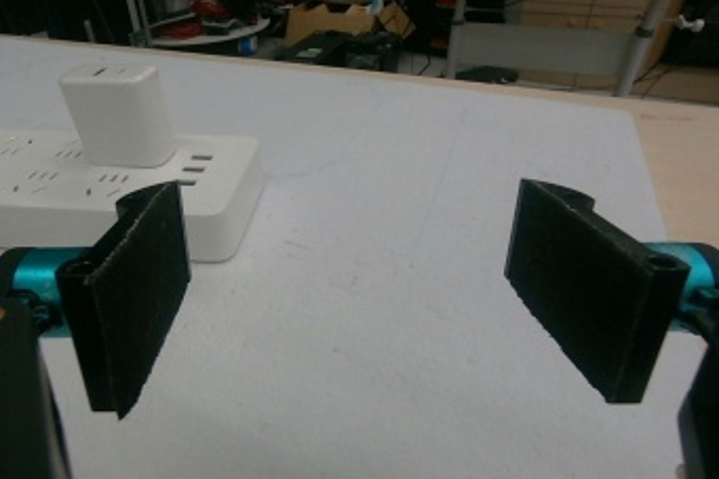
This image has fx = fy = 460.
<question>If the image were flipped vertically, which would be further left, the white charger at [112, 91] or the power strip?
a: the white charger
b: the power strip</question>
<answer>b: the power strip</answer>
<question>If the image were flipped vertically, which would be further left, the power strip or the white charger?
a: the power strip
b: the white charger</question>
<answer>a: the power strip</answer>
